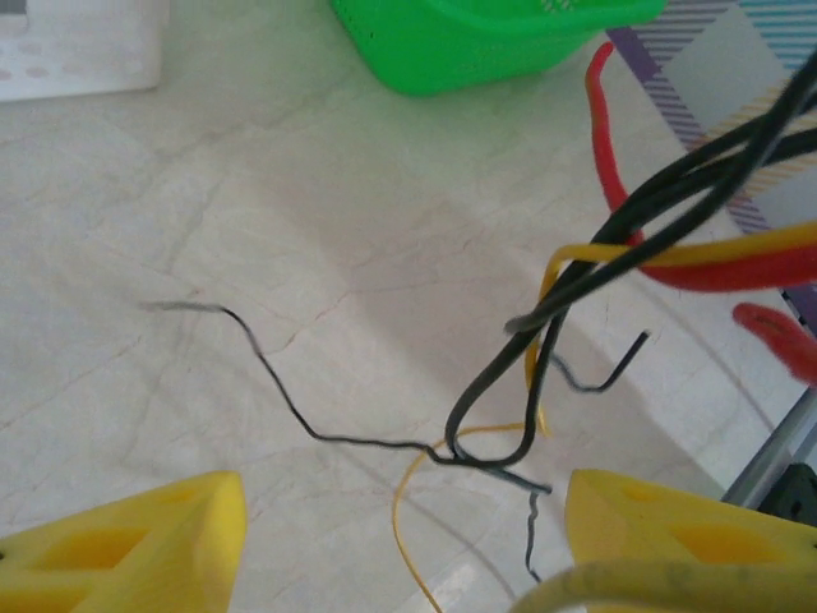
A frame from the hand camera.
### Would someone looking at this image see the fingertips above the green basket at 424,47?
no

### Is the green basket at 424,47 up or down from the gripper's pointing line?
up

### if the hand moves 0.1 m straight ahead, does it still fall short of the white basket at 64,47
yes

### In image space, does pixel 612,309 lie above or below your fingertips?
above

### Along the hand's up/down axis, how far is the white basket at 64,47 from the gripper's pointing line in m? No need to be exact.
up by 0.08

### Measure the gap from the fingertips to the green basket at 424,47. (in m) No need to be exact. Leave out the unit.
0.28

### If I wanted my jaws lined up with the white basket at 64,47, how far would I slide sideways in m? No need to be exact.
left by 0.16

